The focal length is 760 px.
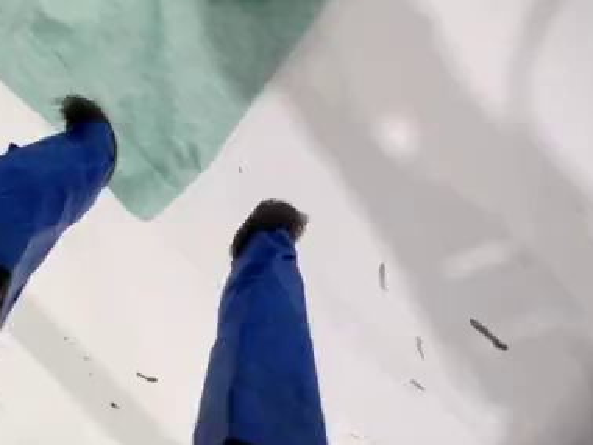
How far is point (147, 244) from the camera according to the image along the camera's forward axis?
311 millimetres

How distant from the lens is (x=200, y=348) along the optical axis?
325mm

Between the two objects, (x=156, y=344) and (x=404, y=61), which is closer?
(x=404, y=61)

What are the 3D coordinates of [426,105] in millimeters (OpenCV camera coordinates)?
(40, -36, 244)

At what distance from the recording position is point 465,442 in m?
0.292

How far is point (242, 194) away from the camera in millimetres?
284

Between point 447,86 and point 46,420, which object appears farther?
point 46,420

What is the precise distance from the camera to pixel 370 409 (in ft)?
0.993

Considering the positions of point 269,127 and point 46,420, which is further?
point 46,420

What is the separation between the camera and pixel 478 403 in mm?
282

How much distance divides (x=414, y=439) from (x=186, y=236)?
0.120 meters

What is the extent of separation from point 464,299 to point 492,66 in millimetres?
80

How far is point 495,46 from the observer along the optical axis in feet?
0.748

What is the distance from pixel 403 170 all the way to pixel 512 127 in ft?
0.121

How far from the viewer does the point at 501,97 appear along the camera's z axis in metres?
0.234

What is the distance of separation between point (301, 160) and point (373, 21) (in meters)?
0.053

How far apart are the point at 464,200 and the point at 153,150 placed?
0.367 feet

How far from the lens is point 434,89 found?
0.789 ft

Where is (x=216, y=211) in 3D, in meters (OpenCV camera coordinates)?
(-0.031, -0.004, 0.291)

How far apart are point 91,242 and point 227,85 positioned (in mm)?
105

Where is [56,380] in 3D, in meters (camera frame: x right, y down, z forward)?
(-0.119, 0.079, 0.370)
